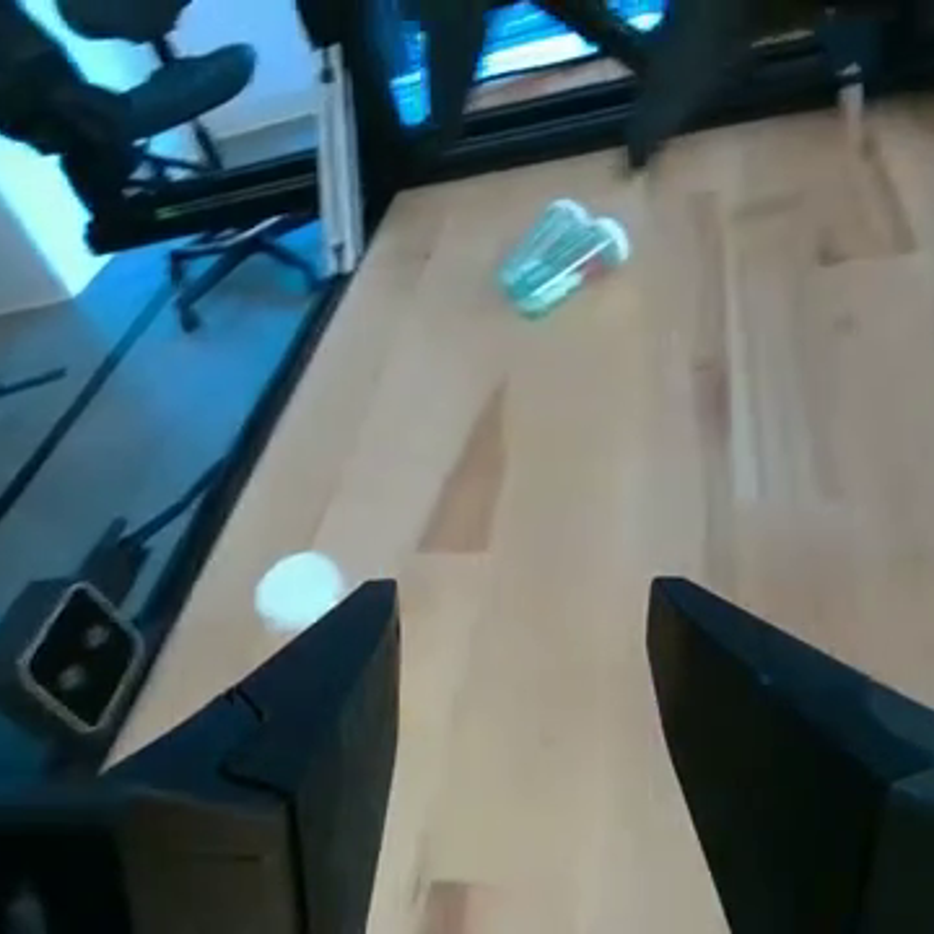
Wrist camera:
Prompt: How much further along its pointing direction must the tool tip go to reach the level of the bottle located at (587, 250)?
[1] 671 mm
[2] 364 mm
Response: [2] 364 mm

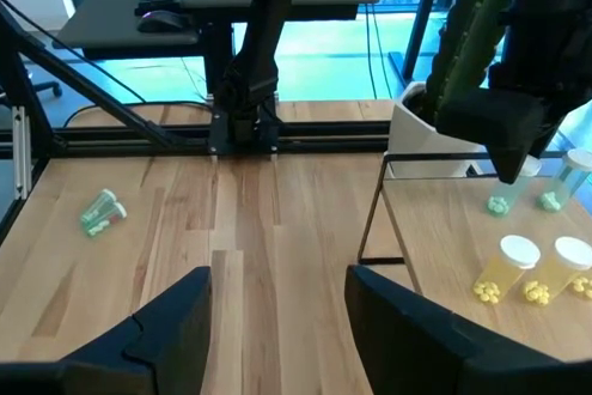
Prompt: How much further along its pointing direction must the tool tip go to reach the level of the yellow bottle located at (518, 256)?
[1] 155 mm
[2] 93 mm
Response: [1] 155 mm

